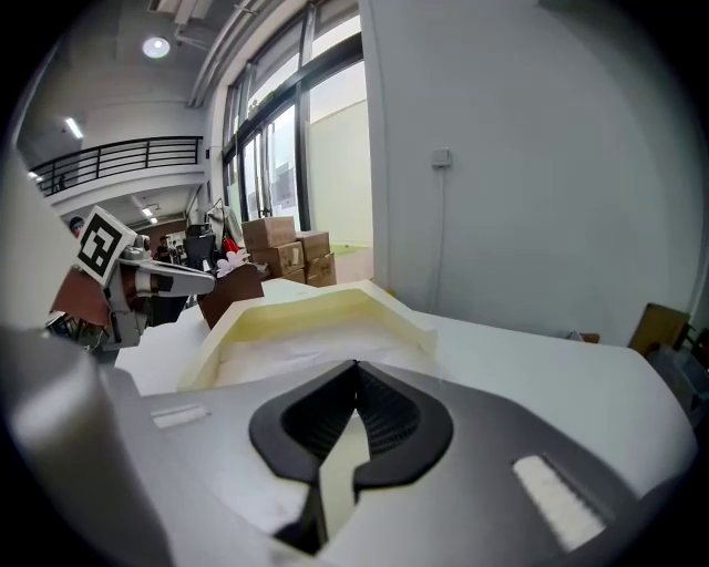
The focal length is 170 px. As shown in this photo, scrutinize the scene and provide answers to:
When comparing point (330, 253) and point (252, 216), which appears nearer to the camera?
point (330, 253)

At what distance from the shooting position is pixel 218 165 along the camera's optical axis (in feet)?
7.967

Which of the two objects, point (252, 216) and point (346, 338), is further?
point (252, 216)

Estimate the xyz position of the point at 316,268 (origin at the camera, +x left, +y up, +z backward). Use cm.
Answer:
(29.8, 8.9, -118.9)

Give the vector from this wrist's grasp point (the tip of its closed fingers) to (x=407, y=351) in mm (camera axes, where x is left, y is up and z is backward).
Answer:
(-82, -54, -129)

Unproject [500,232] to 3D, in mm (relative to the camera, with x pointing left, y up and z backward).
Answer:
(-620, 213, -584)

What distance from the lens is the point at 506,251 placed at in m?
0.589

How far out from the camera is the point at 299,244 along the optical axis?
105.1cm

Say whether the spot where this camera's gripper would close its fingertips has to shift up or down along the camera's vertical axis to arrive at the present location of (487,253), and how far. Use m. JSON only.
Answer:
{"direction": "up", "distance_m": 0.178}

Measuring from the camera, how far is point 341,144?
117.1 cm

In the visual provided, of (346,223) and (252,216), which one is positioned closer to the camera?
(346,223)

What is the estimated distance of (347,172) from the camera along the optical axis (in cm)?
122.8

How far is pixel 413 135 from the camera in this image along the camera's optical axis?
639 millimetres

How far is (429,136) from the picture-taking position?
1.987 ft

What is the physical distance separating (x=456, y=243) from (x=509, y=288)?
0.330 metres

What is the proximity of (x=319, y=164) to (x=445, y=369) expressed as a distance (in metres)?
1.740

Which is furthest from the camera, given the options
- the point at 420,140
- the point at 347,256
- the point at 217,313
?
the point at 347,256

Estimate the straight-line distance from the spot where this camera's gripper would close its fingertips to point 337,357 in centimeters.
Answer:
14.8

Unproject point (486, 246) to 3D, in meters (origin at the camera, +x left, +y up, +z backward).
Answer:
(-0.580, 0.154, -0.635)

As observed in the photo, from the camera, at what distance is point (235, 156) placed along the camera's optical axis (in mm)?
2177

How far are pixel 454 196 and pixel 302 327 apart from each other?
31.29 inches

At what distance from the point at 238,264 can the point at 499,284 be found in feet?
3.236

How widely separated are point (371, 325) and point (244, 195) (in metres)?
3.086

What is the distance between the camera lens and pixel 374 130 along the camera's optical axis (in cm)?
71.0

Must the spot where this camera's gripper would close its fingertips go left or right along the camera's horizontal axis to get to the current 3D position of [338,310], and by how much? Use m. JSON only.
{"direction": "left", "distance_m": 0.032}

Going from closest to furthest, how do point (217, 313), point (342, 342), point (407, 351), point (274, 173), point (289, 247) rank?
1. point (407, 351)
2. point (342, 342)
3. point (217, 313)
4. point (289, 247)
5. point (274, 173)

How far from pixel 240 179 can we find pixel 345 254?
2.338m
